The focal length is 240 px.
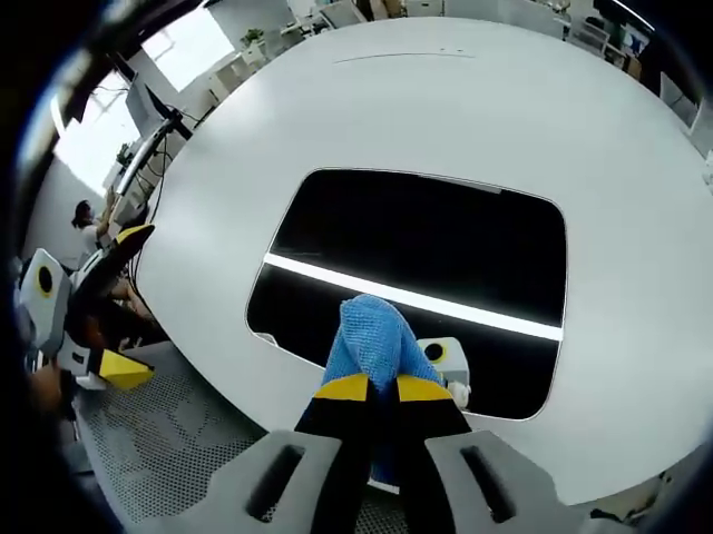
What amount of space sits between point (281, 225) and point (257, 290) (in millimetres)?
63

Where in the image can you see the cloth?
(372, 339)

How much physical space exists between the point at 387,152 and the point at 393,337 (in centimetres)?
18.0

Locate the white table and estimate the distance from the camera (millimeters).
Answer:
[447, 101], 227 millimeters

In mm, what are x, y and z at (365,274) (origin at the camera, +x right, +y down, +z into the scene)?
(-2, 3, 162)

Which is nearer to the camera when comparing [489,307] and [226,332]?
[489,307]

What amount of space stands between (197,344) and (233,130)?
16.00 inches

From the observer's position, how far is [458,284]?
14.2 cm

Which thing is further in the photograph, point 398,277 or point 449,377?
point 398,277

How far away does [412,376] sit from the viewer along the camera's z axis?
0.335 feet

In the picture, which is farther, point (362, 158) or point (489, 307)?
point (362, 158)

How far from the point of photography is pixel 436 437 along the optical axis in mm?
61

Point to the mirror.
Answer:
[423,239]

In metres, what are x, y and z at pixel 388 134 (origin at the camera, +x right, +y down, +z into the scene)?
(0.021, -0.147, 0.222)

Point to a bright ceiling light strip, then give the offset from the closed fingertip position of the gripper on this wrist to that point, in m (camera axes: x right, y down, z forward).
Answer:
(411,298), offset (0.016, -0.037, 0.020)

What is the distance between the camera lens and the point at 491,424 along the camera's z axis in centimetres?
11.1

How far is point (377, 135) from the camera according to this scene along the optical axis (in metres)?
0.23

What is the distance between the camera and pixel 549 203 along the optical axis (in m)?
0.14

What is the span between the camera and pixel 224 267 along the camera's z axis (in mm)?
212

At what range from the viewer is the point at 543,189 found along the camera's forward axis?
15.4 centimetres

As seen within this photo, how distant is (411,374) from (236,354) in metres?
0.15
